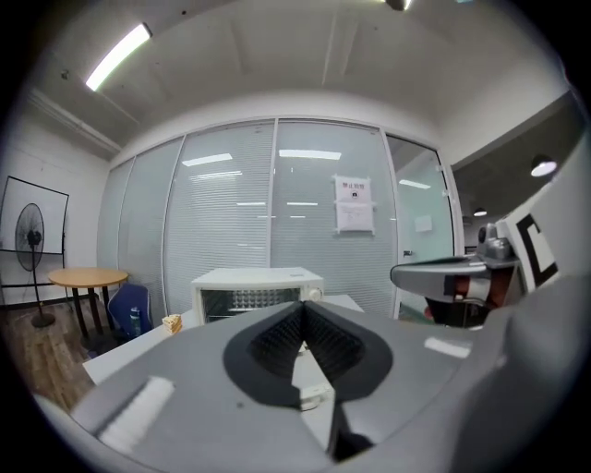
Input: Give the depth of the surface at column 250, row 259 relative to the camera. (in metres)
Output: It's 1.021 m away.
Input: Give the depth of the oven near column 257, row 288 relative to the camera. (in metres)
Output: It's 0.386 m away.
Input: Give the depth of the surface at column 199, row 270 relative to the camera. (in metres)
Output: It's 1.008 m away.
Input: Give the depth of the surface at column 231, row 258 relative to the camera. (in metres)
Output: It's 1.021 m away.
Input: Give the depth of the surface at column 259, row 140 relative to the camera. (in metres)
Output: It's 1.132 m away.
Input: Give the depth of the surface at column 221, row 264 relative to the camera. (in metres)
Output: It's 1.015 m away.
